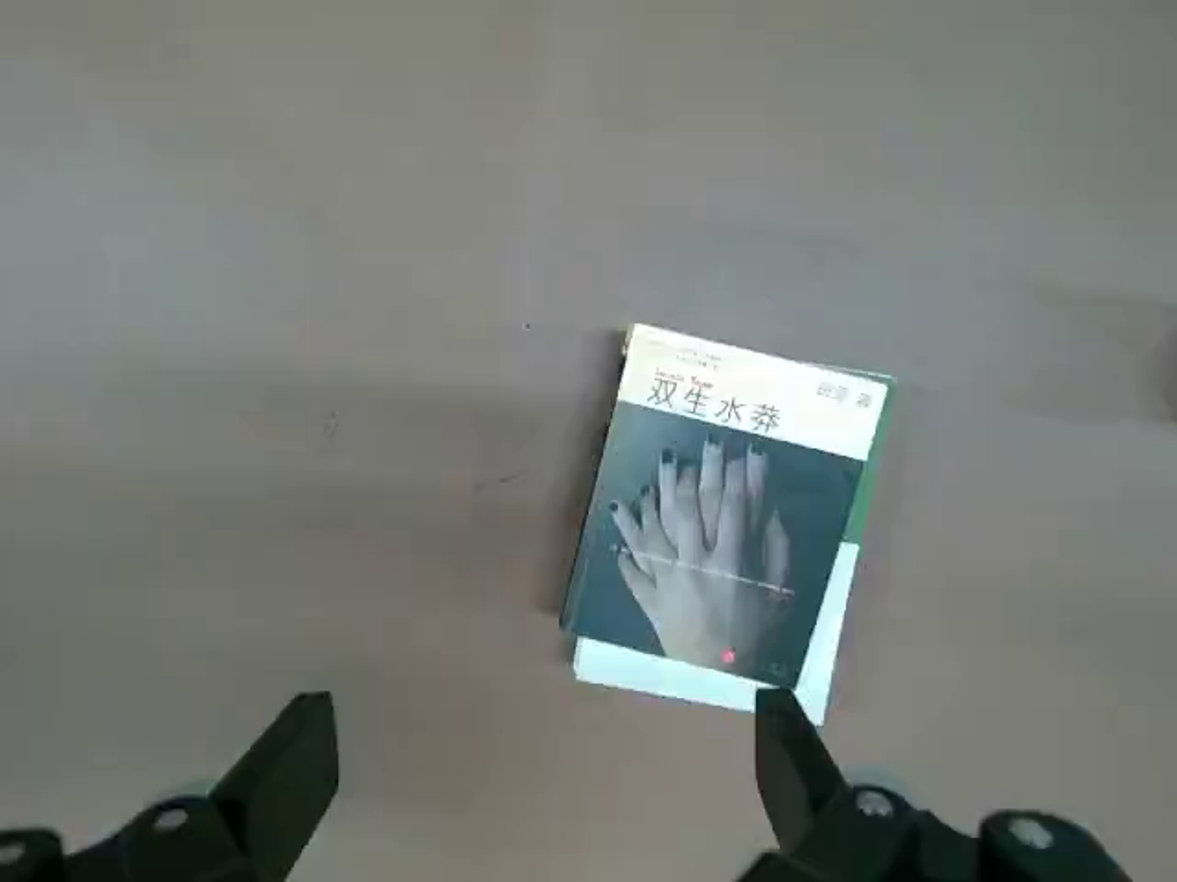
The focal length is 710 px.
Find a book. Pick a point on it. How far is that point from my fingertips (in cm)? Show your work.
Where the fingertips would meet: at (551, 693), depth ≈ 15.6 cm
Book: at (718, 555), depth ≈ 47.0 cm
Forward = object depth - fingertip depth = 47.0 - 15.6 = 31.4 cm
Right of the fingertips ≈ 9.2 cm
Down from the fingertips ≈ 1.9 cm
Distance = sqrt(forward^2 + right^2 + down^2) = sqrt(31.4^2 + 9.2^2 + 1.9^2) = 32.8 cm
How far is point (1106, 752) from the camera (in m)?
0.529
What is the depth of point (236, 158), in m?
0.497
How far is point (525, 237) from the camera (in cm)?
50.0
